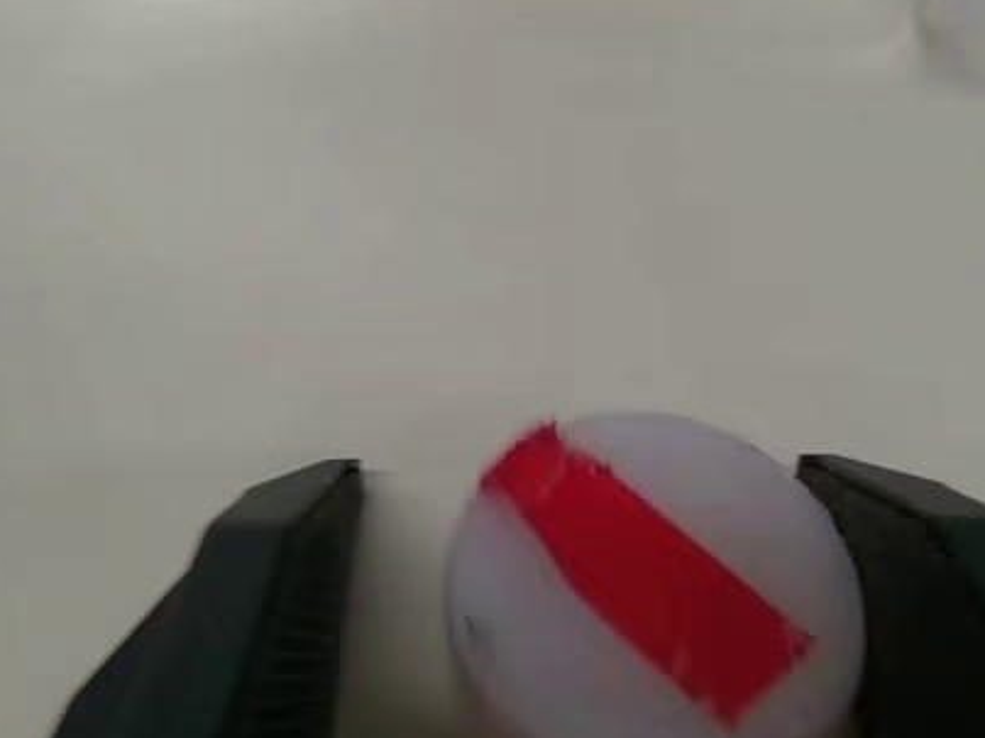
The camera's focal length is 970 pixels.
The estimated depth of the red label strip at (661, 590) from the camera is 77 millimetres.
Judging from the image, the red label strip at (661, 590) is about 29 millimetres long.
